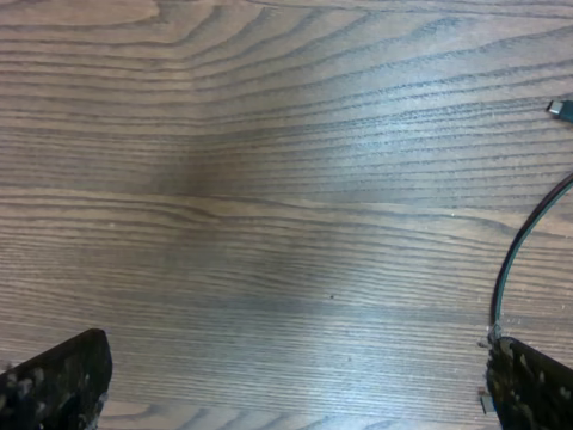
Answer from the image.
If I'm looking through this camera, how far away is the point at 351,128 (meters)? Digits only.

0.251

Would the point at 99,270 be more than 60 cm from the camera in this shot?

No

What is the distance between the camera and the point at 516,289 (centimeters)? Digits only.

26.2

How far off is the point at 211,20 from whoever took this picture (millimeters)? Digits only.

246

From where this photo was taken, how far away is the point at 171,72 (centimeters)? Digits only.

25.3

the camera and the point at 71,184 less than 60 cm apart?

Yes

